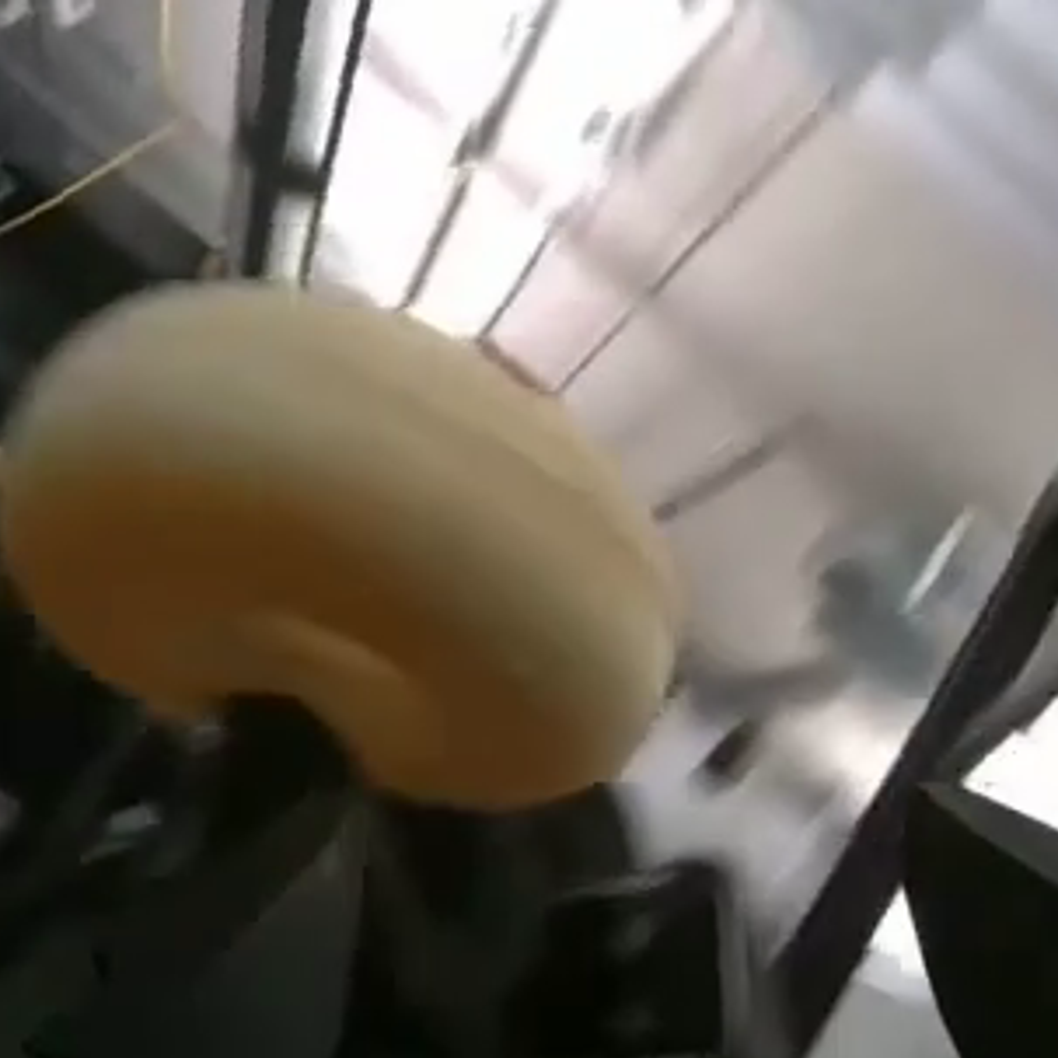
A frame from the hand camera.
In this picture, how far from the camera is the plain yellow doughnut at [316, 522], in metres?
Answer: 0.107
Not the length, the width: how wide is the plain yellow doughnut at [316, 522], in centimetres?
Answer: 4.4
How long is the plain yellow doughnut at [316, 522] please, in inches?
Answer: 2.9
